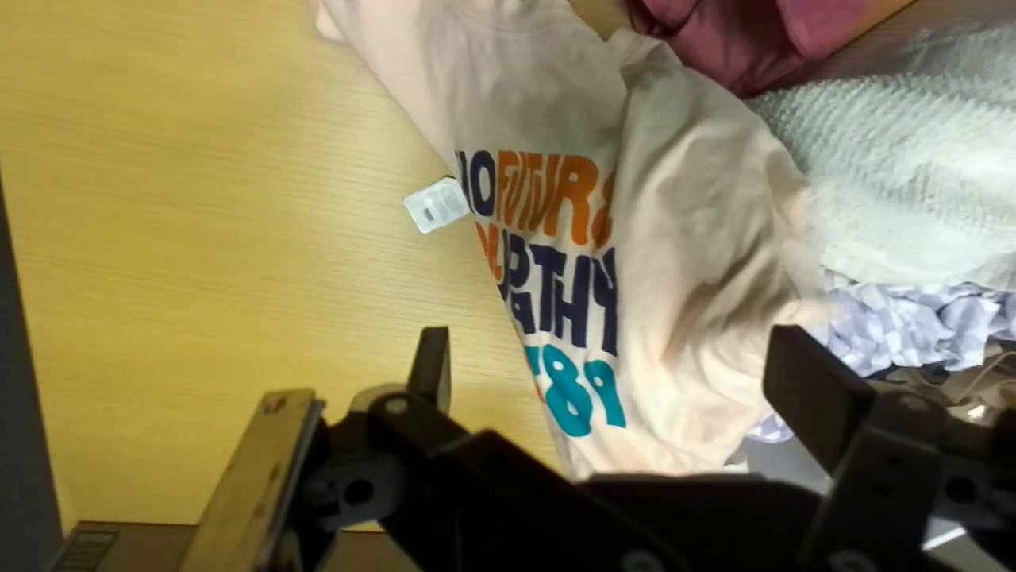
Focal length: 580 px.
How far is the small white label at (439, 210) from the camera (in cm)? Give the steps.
True size ≈ 3.2 cm
Edge pixels: (428, 187), (447, 225)
Apparent size = sqrt((447 - 428)^2 + (225 - 187)^2) = 42 px
Depth = focal length * true size / apparent size = 580 * 3.2 / 42 = 44.2 cm
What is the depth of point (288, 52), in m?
0.388
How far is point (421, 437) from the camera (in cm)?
10.1
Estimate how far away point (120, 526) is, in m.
0.574
